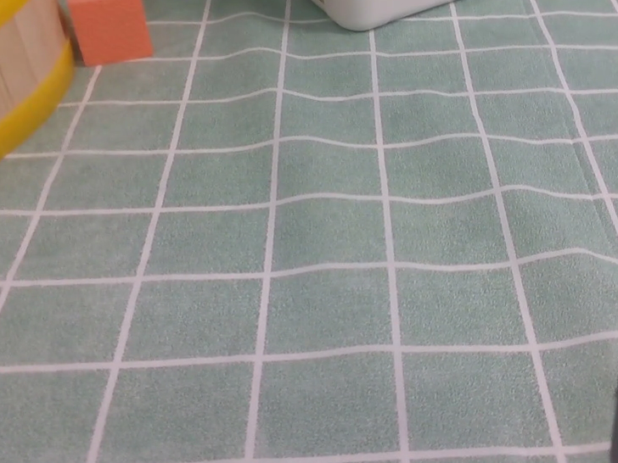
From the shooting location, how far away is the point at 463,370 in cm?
25.4

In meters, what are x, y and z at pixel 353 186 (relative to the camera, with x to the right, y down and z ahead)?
(0.019, -0.019, 0.326)

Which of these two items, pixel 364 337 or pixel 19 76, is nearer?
pixel 364 337

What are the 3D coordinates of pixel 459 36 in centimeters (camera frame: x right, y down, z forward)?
(8.2, -10.7, 41.2)

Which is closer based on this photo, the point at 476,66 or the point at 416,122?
the point at 416,122

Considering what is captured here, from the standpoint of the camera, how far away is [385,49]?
406mm

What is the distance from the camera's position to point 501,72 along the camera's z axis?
15.10 inches

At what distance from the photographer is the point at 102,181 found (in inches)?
13.42

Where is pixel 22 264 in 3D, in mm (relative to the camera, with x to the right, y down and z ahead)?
(-108, 12, 306)

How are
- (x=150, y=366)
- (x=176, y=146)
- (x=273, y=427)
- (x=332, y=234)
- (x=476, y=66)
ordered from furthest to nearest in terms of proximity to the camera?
1. (x=476, y=66)
2. (x=176, y=146)
3. (x=332, y=234)
4. (x=150, y=366)
5. (x=273, y=427)

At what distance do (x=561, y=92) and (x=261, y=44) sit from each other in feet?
0.523

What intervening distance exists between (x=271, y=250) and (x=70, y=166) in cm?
10.7

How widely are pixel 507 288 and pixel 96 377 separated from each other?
0.146 metres

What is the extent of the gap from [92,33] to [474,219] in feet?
0.718

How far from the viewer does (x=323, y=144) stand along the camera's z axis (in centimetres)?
34.9

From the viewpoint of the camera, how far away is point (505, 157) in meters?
0.335

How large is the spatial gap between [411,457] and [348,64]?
0.746ft

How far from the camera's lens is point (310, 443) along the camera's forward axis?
0.239 metres

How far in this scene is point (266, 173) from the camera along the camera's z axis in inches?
13.26

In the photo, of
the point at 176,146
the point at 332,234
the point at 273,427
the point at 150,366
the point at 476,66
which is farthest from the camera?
the point at 476,66

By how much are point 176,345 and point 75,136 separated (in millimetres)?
139

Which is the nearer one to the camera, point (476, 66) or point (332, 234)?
point (332, 234)

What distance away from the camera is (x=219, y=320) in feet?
0.913
